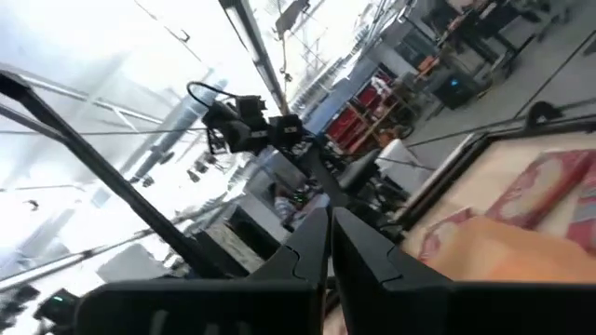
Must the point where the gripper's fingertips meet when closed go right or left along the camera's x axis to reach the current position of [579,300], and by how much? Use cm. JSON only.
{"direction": "right", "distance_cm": 2.1}

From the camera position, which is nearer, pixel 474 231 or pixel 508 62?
pixel 474 231

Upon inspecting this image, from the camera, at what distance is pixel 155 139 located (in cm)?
420.9

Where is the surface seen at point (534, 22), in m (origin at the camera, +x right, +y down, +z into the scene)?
(3.422, -2.190, 4.456)

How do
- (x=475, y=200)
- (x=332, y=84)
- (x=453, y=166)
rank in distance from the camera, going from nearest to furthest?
1. (x=475, y=200)
2. (x=453, y=166)
3. (x=332, y=84)

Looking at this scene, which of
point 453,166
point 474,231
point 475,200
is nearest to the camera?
point 474,231

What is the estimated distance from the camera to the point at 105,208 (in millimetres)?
4016

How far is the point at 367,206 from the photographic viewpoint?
0.802m

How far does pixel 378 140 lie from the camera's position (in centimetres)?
526.1

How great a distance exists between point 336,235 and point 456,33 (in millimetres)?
5688

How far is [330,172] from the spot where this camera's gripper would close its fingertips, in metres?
0.760

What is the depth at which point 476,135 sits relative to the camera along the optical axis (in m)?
0.813

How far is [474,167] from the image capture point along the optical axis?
72.0 cm

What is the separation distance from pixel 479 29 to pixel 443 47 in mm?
547

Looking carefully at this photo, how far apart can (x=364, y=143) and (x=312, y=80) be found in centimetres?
138.7

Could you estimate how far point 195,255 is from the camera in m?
0.810

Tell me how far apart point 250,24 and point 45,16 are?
1.745m

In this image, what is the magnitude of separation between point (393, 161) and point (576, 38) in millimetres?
2409

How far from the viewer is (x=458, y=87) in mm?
4893

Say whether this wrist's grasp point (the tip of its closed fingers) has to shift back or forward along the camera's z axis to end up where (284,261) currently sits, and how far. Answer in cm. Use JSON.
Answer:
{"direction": "back", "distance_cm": 4.2}

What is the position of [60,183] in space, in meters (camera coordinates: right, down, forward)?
(-2.860, 0.151, 3.564)

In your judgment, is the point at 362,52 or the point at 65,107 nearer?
the point at 65,107

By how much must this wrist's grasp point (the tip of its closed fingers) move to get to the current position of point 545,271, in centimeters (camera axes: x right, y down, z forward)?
(25.8, 9.2, 22.4)

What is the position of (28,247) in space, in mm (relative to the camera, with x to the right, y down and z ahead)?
(-3273, 921, 3610)

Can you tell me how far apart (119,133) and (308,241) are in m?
4.379

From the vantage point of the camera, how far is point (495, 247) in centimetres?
41.6

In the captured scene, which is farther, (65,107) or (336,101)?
(336,101)
